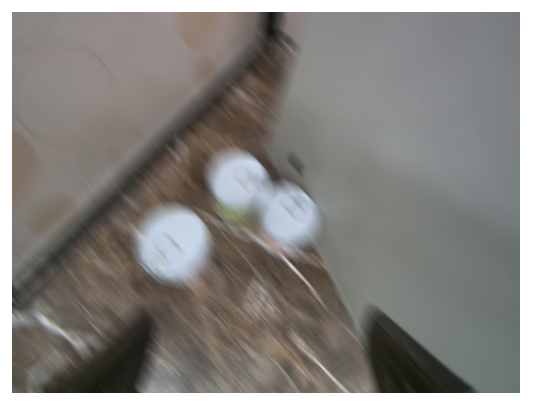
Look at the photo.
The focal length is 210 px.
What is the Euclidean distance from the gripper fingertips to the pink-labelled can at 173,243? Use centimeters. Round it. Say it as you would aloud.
seventeen centimetres

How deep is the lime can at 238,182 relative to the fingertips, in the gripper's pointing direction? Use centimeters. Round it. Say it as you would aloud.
twenty centimetres

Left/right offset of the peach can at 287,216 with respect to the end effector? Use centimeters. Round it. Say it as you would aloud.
four centimetres right

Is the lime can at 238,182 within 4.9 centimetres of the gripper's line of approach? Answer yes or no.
yes

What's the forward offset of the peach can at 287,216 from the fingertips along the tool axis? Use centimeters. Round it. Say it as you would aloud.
seventeen centimetres

